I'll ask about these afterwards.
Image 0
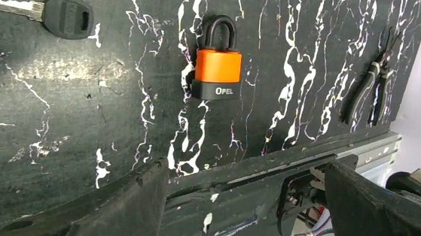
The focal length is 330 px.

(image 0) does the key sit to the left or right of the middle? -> left
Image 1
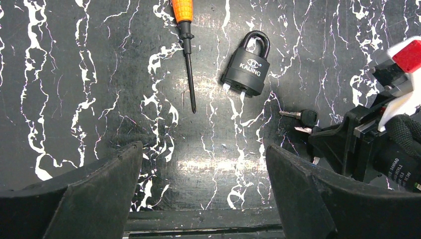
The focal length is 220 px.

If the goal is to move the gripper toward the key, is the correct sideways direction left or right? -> right
